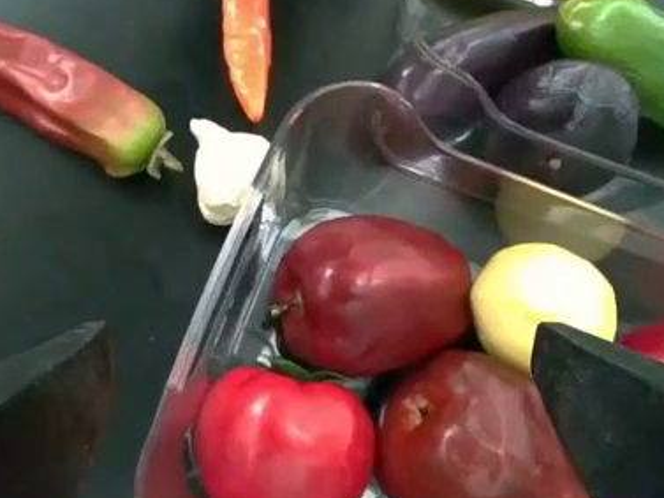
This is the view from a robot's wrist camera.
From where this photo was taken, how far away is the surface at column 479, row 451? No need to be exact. Approx. 21 cm.
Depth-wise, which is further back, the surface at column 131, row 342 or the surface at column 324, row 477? The surface at column 131, row 342.
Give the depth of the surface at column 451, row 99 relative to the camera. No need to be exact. Approx. 28 cm.
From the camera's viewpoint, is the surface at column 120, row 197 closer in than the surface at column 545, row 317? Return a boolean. False
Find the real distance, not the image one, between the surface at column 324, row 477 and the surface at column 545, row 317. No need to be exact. Approx. 10 cm.
